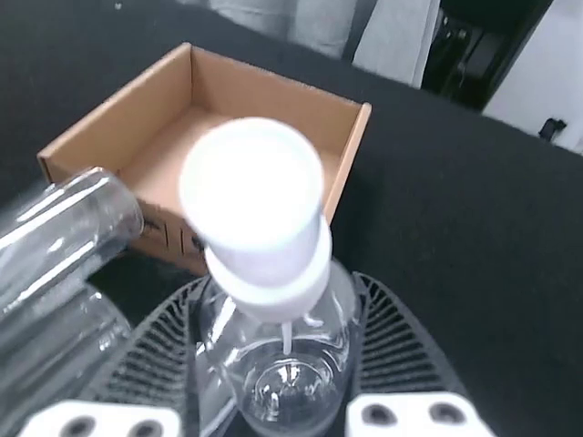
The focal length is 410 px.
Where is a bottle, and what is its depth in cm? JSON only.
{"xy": [280, 304], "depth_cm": 9.4}
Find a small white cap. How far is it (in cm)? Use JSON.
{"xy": [251, 187], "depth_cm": 7.3}
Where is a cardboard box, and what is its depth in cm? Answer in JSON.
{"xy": [138, 136], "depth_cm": 30.8}
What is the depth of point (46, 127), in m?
0.315
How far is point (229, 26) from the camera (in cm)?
48.1
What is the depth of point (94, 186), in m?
0.196
